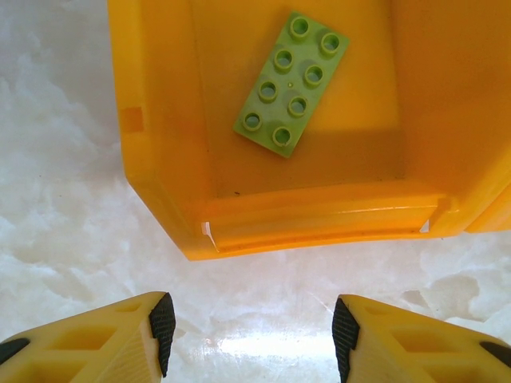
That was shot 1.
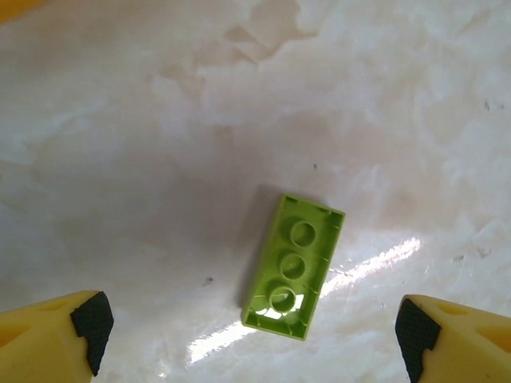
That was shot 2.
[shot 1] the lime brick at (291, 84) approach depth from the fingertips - 8.9 centimetres
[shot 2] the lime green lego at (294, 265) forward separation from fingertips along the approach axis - 5.1 centimetres
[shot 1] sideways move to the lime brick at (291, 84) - Right 1.8 centimetres
